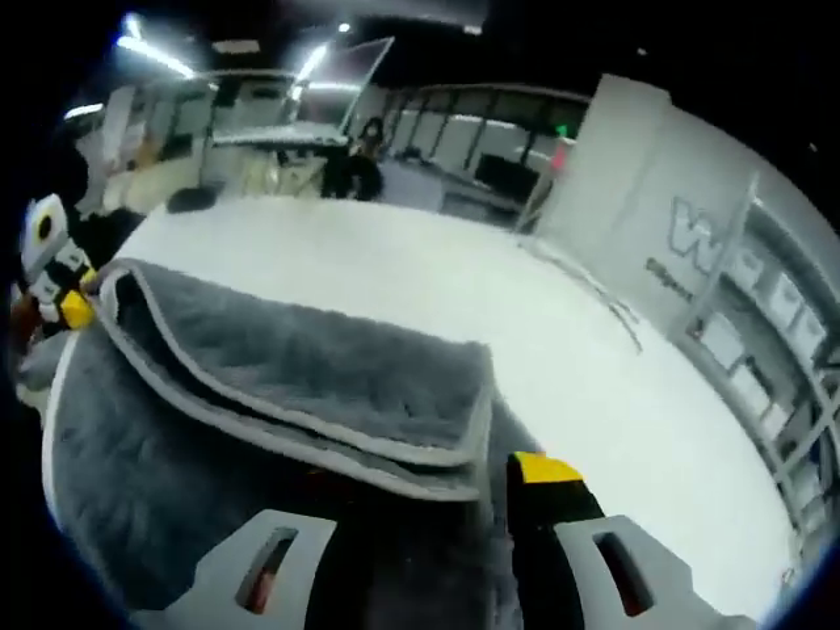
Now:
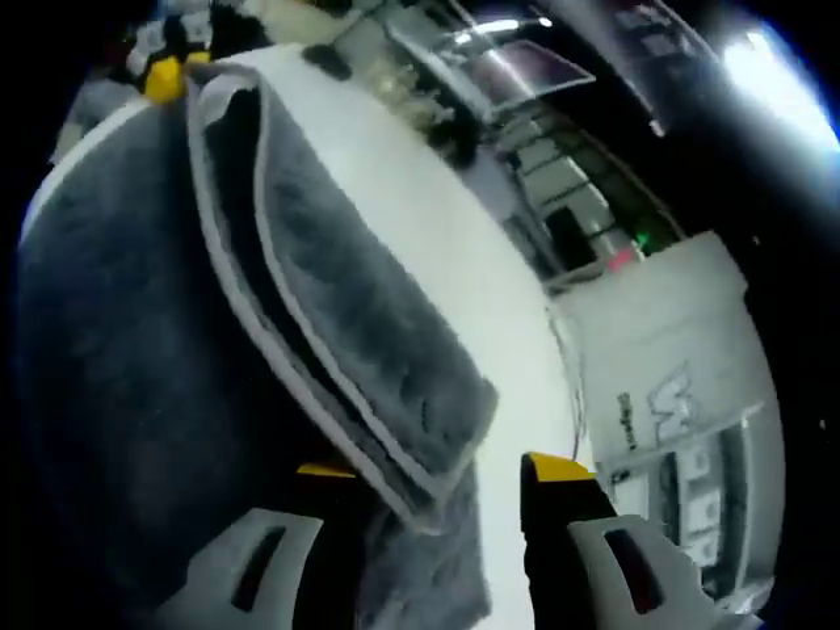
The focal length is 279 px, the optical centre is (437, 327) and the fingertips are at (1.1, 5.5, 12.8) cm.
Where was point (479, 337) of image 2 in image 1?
[461, 313]
